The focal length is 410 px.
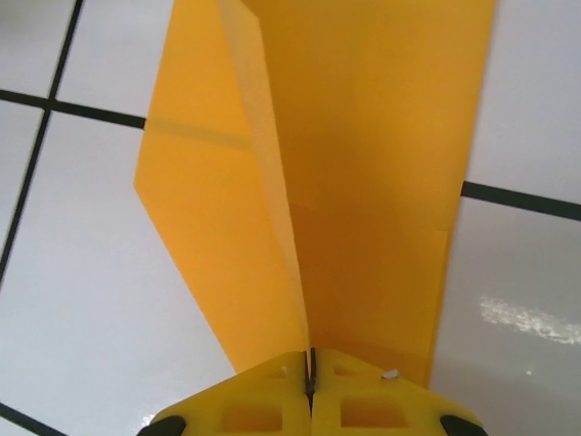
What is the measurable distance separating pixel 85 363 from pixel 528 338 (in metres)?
0.124

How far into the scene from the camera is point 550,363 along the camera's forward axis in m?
0.089

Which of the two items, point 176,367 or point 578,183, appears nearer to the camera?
point 578,183

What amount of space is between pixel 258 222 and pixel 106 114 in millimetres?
65

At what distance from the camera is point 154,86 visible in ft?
0.424

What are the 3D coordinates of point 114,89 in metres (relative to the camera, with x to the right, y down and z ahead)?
(-0.058, -0.042, 0.134)

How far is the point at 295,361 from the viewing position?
0.272 ft

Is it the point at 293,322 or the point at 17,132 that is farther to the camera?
the point at 17,132

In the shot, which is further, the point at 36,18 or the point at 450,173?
the point at 36,18

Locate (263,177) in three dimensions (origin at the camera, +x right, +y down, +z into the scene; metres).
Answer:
(-0.008, -0.011, 0.115)

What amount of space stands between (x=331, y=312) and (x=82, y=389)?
0.268 ft

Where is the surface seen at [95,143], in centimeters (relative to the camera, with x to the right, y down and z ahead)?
(-6.3, -2.4, 13.3)

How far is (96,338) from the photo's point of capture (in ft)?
0.407

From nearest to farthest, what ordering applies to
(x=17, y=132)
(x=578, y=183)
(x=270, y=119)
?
(x=578, y=183), (x=270, y=119), (x=17, y=132)

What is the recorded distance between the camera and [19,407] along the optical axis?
0.129 m

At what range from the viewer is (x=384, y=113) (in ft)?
0.347

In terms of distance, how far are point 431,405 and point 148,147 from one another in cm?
10.6

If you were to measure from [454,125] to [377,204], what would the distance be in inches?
1.09

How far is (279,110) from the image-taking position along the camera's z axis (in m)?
0.115

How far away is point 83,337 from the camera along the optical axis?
0.126m

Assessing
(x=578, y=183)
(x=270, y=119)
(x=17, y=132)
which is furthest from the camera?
(x=17, y=132)

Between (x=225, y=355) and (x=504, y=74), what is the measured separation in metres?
0.104

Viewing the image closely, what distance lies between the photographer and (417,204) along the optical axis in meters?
0.101
